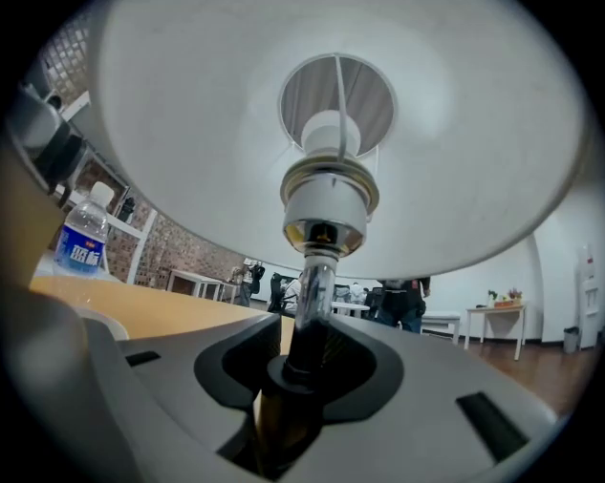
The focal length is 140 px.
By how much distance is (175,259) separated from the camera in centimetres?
178.5

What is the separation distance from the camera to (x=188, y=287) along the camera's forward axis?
217.2 centimetres

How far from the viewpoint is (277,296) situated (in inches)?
91.83

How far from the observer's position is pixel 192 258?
2235 mm

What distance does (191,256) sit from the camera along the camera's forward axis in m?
2.191

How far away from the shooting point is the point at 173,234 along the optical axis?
65.05 inches

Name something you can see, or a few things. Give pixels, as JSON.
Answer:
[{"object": "water bottle", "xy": [82, 231]}, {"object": "lamp", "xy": [328, 203]}]

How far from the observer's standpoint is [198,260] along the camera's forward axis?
7.970 feet
